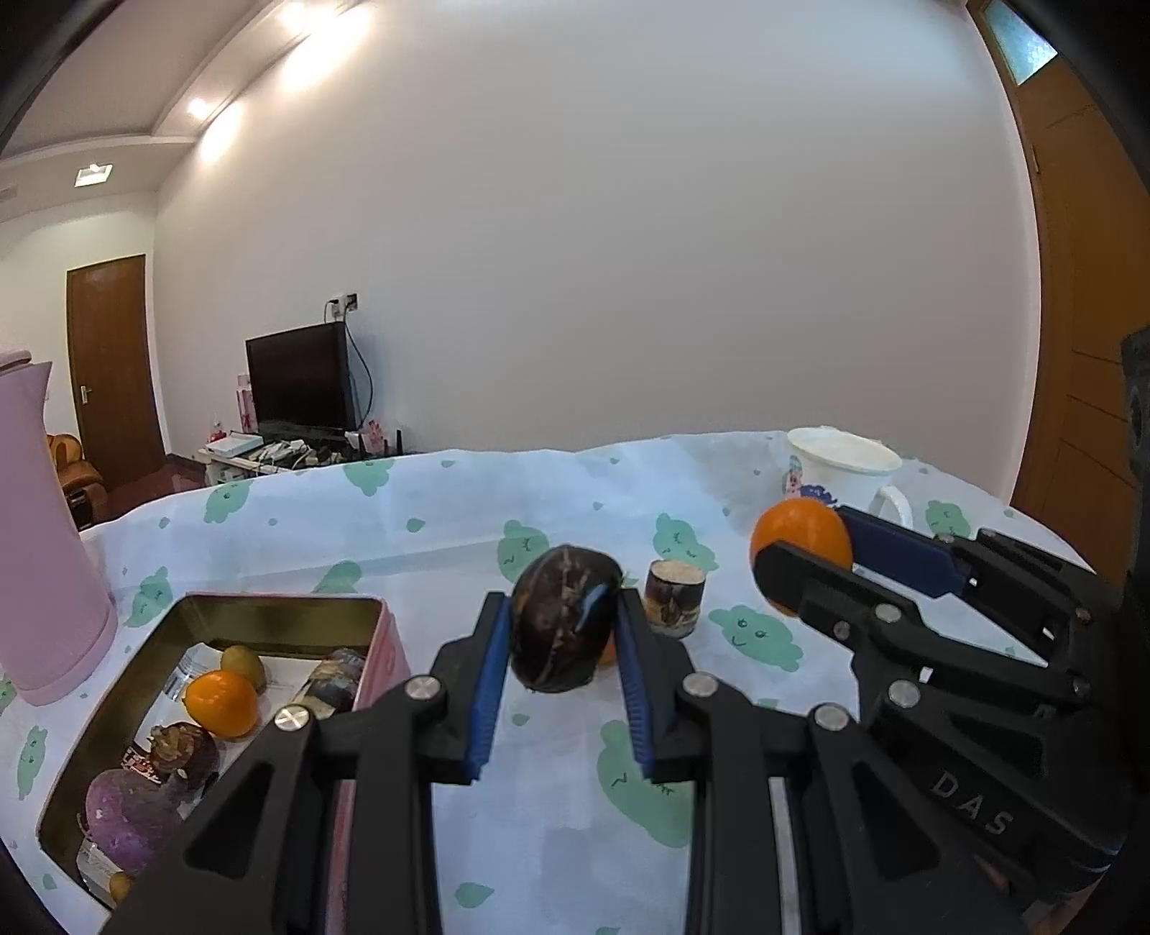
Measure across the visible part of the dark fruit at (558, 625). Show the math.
True size ≈ 4.1 cm
Edges: (543, 691), (577, 546)
Size in pixels = √((577 − 543)² + (691 − 546)²) = 149 px
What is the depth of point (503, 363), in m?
1.390
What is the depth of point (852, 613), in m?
0.088
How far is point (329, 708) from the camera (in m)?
0.148
